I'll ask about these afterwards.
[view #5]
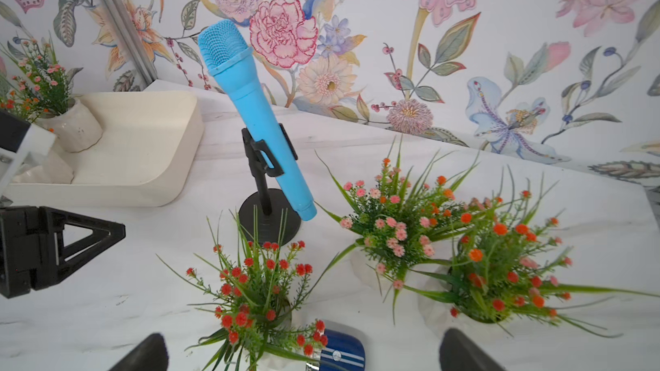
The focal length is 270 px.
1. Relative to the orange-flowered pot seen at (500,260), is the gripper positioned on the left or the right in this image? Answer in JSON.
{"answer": "left"}
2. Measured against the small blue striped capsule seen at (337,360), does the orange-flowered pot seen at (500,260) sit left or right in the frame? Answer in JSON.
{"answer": "right"}
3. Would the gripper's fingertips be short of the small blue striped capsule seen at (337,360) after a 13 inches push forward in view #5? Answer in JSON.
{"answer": false}
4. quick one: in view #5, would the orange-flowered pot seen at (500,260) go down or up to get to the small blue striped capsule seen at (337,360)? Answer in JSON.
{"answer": "down"}
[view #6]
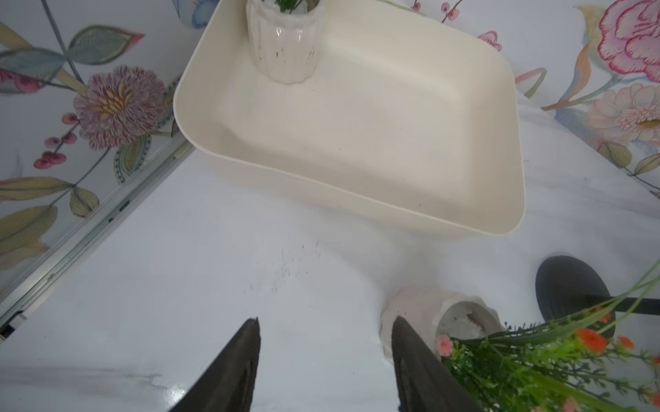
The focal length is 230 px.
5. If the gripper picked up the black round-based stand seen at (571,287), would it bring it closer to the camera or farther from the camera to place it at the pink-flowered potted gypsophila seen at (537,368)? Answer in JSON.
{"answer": "closer"}
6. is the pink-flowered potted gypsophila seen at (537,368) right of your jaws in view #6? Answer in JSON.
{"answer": true}
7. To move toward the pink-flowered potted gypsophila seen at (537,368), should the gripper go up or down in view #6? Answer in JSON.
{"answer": "down"}
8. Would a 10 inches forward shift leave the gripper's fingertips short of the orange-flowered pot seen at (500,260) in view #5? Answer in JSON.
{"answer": false}
